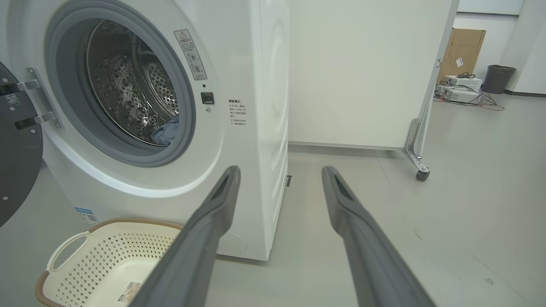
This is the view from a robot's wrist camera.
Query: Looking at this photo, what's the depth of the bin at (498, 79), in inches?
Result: 82.7
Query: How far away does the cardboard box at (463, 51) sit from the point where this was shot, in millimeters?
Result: 2186
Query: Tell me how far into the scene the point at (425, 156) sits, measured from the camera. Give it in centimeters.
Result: 103.2
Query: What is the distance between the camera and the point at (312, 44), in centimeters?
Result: 84.9
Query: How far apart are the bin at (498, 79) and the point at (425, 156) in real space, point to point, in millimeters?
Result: 2089
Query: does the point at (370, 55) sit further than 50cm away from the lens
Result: yep
